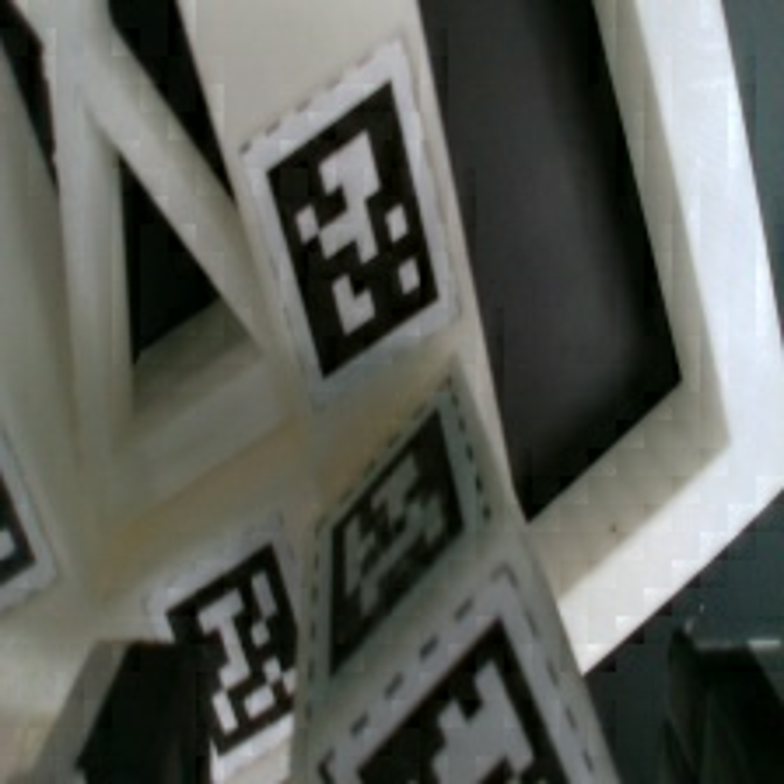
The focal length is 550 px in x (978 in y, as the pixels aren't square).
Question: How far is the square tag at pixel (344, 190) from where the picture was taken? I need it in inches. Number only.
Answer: 3.1

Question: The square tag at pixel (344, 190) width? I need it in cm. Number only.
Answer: 2.4

